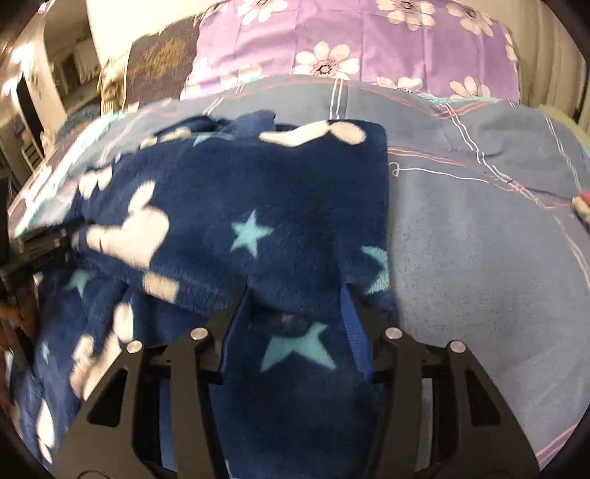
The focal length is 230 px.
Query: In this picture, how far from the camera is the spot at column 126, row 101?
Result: Around 840 millimetres.
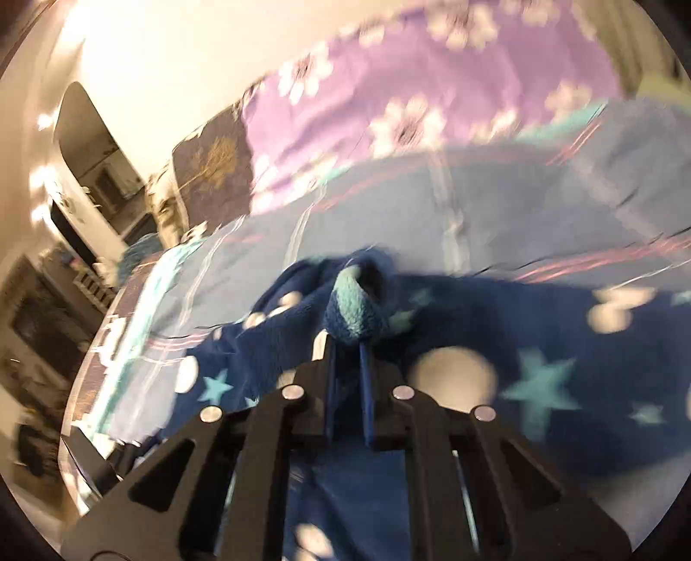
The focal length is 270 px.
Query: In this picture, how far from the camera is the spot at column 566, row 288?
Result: Around 164 millimetres.
